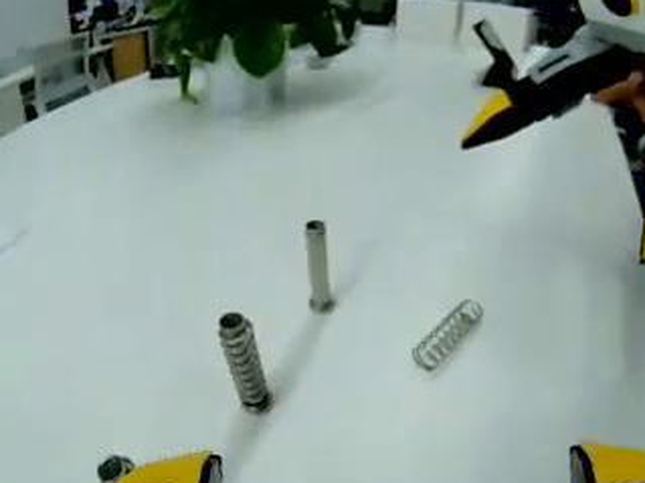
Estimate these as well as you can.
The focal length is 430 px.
Euclidean the loose spring at <445, 332>–the bare pin at <318, 265> ... 8.4 cm
more distant of point <320, 360> / point <542, 241> ... point <542, 241>
lens-to-bare pin at <318, 265> distance ... 25.3 cm
point <459, 243> ↔ point <320, 360> distance ... 15.3 cm
point <459, 243> depth beyond the loose spring at <445, 332> ... 8.9 cm
front-most of point <225, 124>, point <639, 328> ... point <639, 328>
